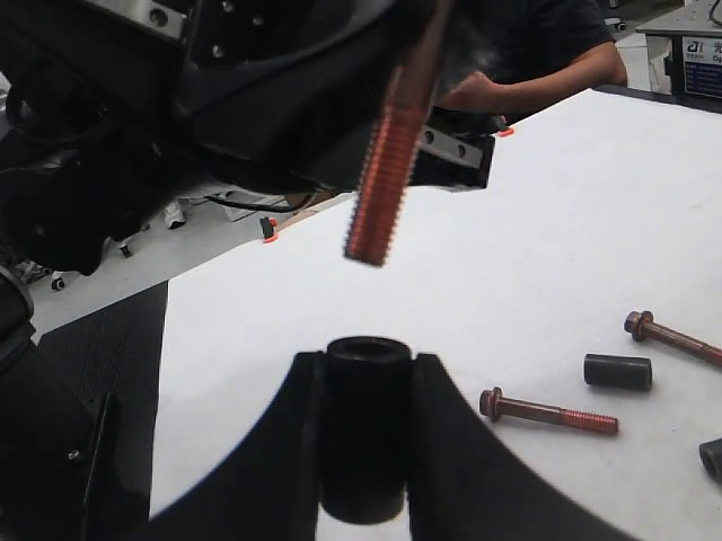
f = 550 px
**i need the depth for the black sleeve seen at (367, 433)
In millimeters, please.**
104

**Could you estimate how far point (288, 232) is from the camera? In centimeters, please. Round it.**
67

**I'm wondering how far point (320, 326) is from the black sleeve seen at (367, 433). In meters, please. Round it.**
0.37

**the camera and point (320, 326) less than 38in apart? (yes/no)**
Yes.

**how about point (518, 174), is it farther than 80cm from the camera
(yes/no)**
No.

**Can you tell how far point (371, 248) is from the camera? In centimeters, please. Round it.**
10

